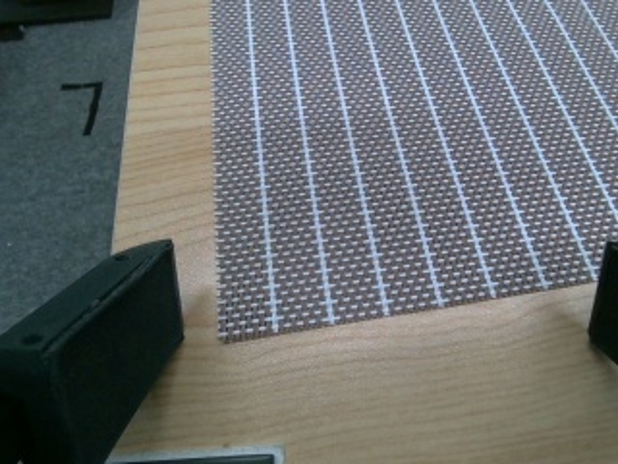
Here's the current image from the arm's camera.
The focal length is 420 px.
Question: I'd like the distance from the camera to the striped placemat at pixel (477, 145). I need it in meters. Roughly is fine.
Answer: ~0.11 meters

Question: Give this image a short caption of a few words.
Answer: Striped woven mat on wooden table

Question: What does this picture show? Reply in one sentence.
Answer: A woven brownish-grey mat with pale stripes lies on a light wooden table, with black gripper fingers at the left and right edges of the view.

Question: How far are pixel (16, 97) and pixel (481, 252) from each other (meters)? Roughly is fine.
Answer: ~1.25 meters

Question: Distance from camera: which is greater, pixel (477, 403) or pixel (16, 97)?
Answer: pixel (16, 97)

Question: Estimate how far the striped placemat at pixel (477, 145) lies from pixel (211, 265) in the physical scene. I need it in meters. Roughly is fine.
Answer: ~0.08 meters

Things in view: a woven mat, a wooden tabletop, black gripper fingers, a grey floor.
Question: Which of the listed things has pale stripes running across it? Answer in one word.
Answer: Mat

